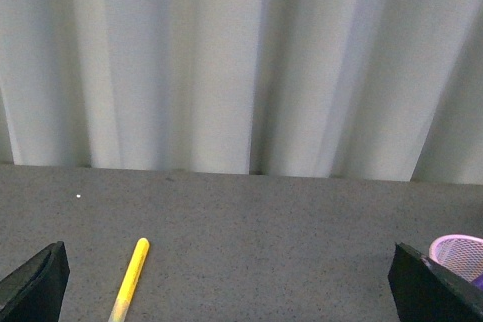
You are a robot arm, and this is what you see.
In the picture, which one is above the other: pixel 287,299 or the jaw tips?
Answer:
the jaw tips
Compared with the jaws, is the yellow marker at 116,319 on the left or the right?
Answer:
left
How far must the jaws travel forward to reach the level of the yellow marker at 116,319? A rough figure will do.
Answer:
approximately 0.20 m
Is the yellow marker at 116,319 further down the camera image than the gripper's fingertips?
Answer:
yes
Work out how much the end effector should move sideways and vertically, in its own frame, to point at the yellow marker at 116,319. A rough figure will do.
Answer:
left: 0.08 m, then down: 0.26 m
